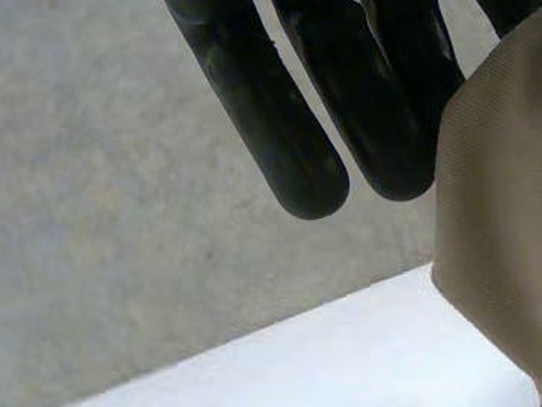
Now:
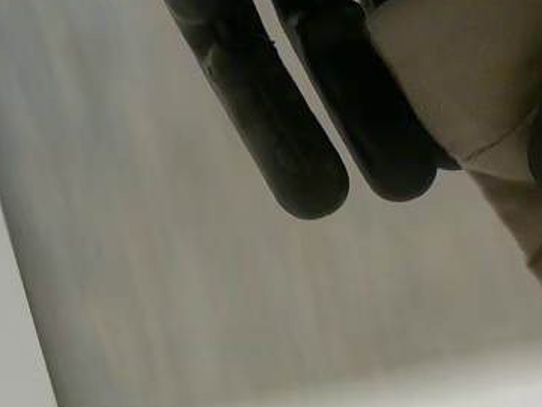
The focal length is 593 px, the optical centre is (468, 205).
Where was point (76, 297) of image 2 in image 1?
out of view
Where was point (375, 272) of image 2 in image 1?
[171, 254]
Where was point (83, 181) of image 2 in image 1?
out of view
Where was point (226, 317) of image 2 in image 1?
[19, 325]
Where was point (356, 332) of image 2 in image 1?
[163, 312]
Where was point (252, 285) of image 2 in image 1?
[41, 289]
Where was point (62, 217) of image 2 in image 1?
out of view
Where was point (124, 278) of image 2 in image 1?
out of view
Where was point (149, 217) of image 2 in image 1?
out of view
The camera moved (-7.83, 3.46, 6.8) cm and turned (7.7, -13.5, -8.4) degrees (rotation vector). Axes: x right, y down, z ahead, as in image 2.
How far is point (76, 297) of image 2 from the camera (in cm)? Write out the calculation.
Same point in image 1: out of view, so can't triangulate
Depth ~ 56.9 cm
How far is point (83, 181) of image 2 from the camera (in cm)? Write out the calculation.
Same point in image 1: out of view, so can't triangulate
Depth ~ 55.7 cm
